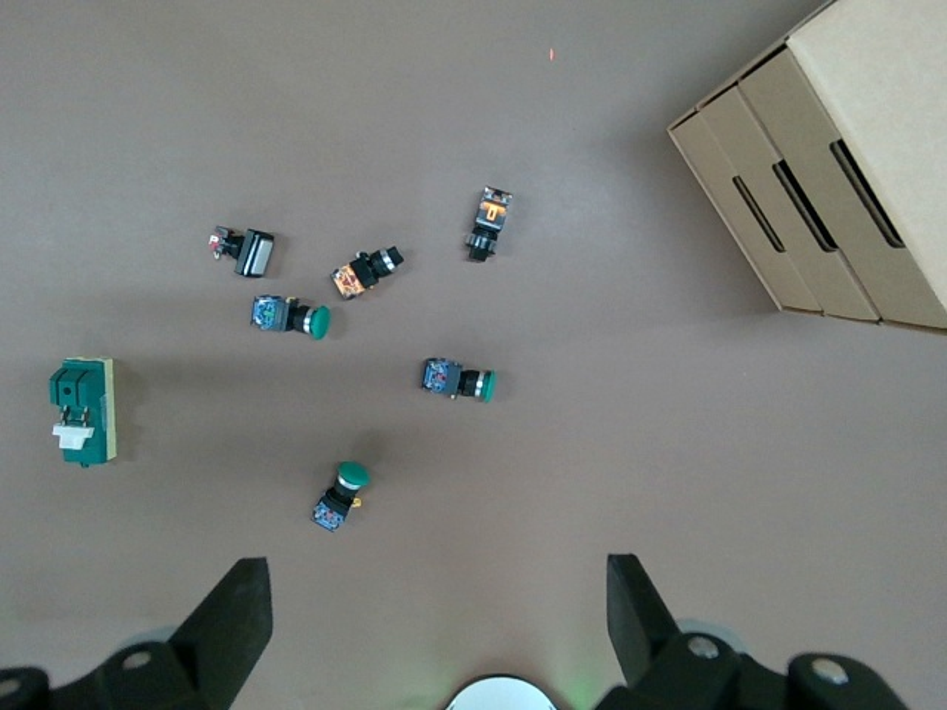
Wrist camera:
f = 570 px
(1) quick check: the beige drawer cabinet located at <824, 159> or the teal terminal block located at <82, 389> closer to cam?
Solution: beige drawer cabinet
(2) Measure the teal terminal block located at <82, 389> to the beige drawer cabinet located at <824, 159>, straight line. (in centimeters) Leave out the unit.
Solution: 74
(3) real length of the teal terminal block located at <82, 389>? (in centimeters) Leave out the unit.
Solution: 12
